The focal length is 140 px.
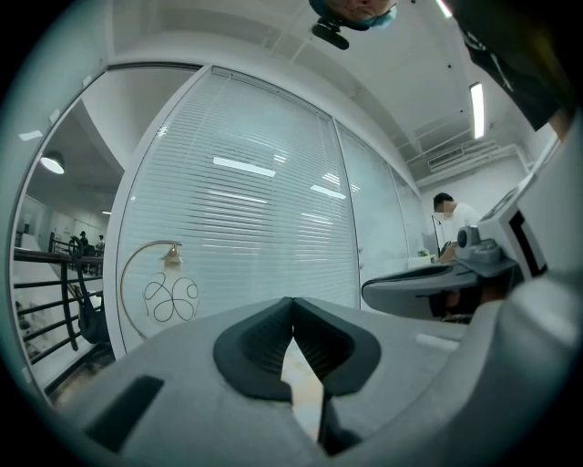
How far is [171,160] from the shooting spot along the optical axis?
0.397 meters

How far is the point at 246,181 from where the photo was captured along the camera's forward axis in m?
0.547

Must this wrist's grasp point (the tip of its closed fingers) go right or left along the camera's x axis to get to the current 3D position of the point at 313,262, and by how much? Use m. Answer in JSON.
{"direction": "right", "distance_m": 0.094}

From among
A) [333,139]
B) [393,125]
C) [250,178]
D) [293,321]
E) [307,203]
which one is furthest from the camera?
[393,125]

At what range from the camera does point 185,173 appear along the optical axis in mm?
422

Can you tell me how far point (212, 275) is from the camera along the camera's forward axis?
0.415m

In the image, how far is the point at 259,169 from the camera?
0.591m

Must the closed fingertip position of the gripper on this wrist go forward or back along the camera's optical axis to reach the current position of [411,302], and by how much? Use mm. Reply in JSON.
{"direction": "back", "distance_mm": 35}

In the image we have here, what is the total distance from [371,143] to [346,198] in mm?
1181

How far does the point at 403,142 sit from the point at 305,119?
290.2 cm

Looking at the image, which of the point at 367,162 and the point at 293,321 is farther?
the point at 367,162

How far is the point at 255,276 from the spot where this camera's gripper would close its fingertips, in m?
0.421

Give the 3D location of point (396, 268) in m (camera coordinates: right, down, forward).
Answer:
(0.950, 0.339, 1.053)

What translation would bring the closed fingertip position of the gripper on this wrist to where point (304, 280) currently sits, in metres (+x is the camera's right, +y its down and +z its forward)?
(0.048, 0.163, 0.475)

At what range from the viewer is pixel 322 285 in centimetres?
62.4

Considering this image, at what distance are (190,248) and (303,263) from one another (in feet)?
1.467

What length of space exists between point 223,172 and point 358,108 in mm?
2490

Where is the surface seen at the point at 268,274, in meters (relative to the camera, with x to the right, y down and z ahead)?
(-0.091, 0.165, 0.514)

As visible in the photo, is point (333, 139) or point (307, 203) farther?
point (333, 139)

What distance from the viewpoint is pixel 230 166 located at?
0.525 meters

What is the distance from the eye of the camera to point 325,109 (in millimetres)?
1035

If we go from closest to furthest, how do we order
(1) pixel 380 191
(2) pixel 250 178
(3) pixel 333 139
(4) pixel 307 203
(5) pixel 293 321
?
(5) pixel 293 321
(2) pixel 250 178
(4) pixel 307 203
(3) pixel 333 139
(1) pixel 380 191

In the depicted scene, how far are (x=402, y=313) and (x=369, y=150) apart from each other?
184.4 centimetres

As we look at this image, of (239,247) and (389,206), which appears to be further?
(389,206)

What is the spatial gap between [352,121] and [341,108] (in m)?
0.203

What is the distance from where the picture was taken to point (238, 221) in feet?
1.638

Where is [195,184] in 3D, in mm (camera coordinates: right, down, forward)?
(-359, -174, 438)
